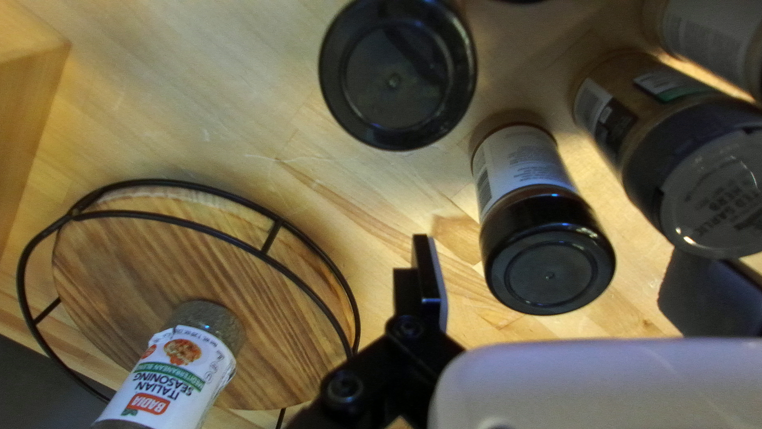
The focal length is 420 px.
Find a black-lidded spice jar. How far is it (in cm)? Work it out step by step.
Location: (546, 248)
Endpoints: (481, 248), (579, 196)
Apparent size = sqrt((579 - 481)^2 + (248 - 196)^2) = 111 px
Real size: about 3.9 cm
Distance = focal length * real size / apparent size = 420 * 3.9 / 111 = 14.8 cm
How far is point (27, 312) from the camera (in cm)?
29.1
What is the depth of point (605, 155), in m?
0.169
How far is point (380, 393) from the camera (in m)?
0.096
